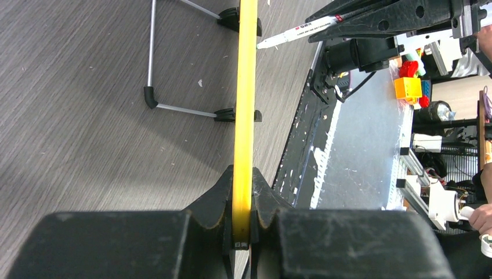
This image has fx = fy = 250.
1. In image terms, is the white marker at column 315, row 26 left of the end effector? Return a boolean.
false
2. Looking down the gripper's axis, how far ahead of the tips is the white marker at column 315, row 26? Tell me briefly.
Roughly 146 mm.
